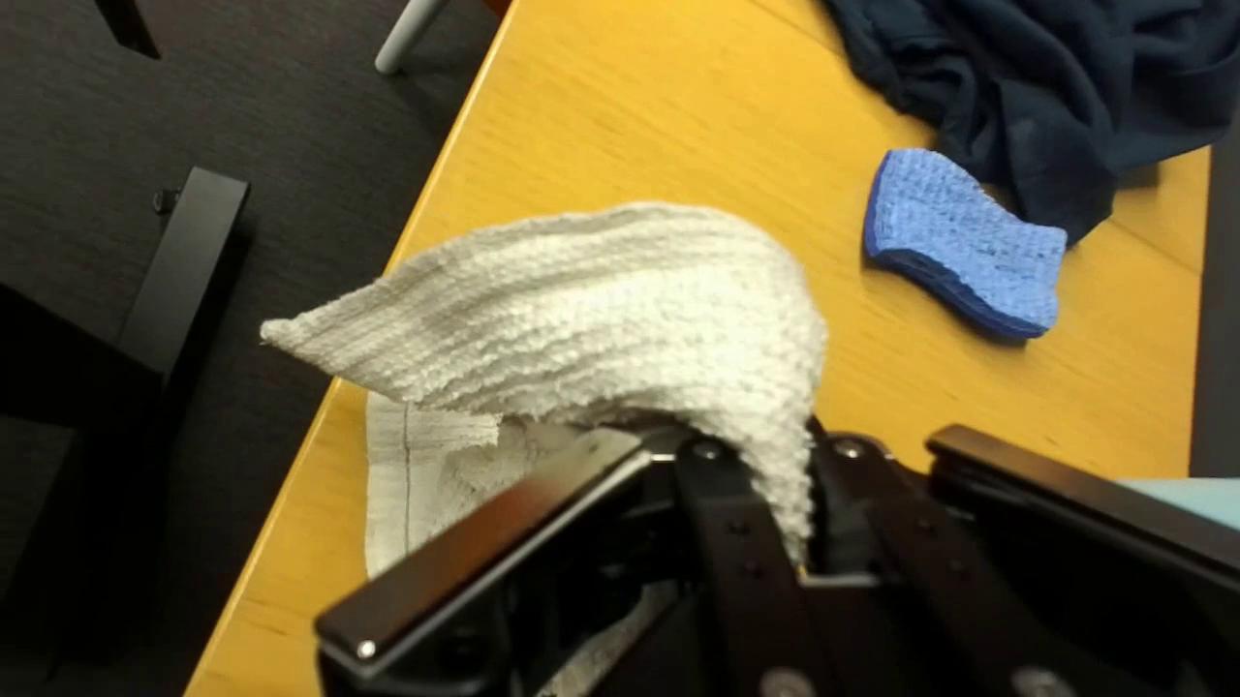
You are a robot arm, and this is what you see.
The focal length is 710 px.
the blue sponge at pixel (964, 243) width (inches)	2.3
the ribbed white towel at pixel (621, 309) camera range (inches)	6.0
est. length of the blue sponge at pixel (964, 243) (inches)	4.5
